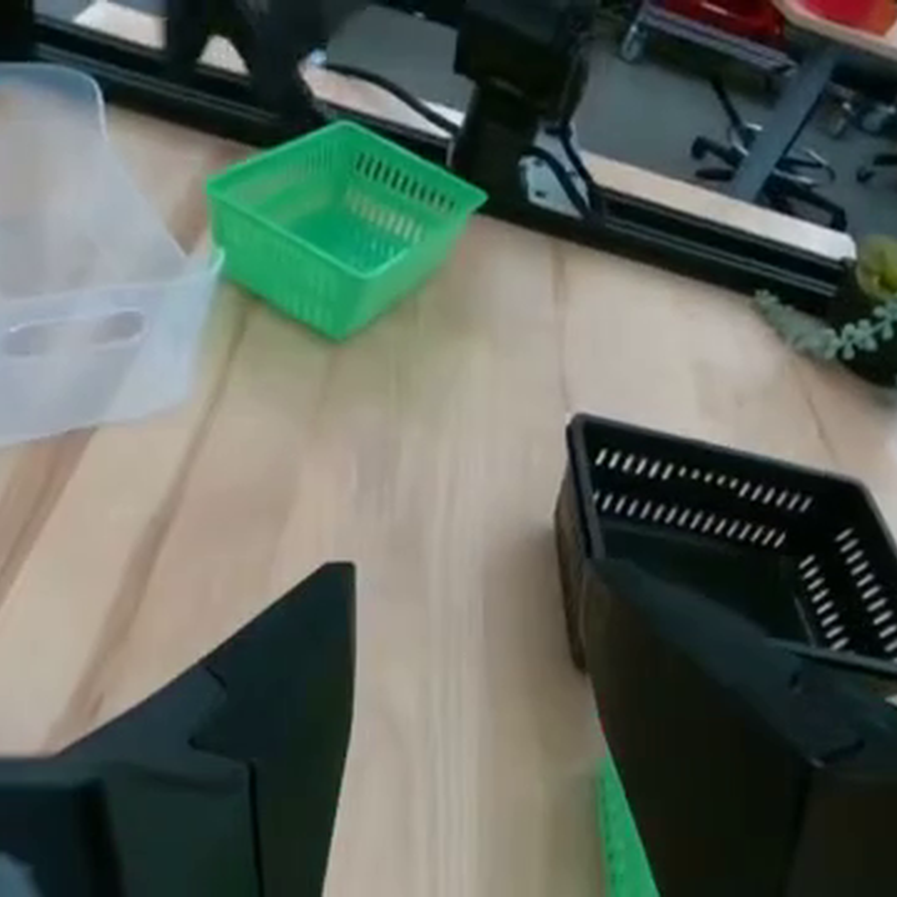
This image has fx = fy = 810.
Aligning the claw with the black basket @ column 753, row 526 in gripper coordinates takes 0.171m to the right and 0.121m down.
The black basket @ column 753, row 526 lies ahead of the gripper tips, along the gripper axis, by 0.269m.
